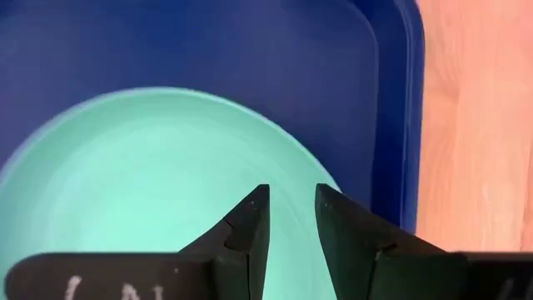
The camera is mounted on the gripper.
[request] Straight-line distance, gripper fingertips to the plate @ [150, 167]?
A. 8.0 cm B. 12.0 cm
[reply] B.
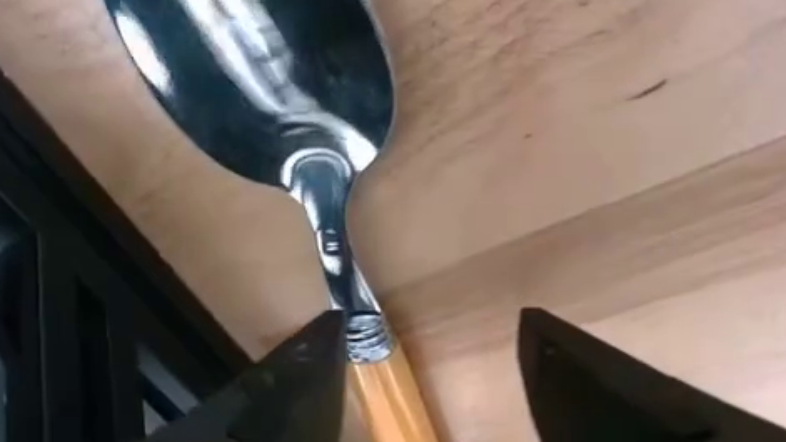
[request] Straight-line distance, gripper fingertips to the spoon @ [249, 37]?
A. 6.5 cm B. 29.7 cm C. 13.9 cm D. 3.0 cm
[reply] A.
